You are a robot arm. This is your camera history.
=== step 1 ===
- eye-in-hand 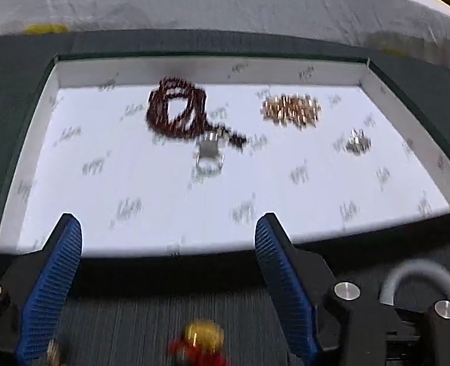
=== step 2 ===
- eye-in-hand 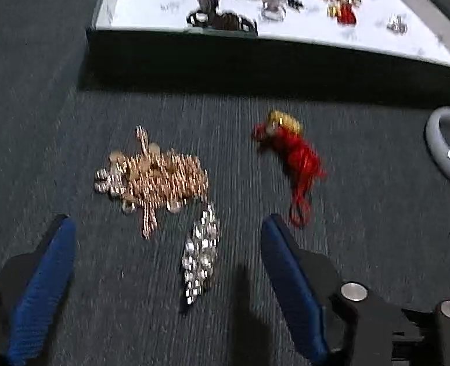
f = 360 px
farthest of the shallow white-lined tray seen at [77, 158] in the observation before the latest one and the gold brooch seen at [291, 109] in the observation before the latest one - The gold brooch
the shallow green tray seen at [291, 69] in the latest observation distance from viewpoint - 19 cm
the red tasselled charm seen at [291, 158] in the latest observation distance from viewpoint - 17 cm
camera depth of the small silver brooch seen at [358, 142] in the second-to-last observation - 30 cm
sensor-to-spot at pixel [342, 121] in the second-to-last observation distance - 32 cm
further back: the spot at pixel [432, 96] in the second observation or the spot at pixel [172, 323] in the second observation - The spot at pixel [432, 96] in the second observation
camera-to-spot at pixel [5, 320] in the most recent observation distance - 6 cm
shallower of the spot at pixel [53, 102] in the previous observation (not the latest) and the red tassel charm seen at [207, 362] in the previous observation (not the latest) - The red tassel charm seen at [207, 362] in the previous observation (not the latest)
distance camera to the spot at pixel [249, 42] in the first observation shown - 45 cm
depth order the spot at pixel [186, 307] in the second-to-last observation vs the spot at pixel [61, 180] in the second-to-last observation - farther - The spot at pixel [61, 180] in the second-to-last observation
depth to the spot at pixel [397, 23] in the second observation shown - 29 cm
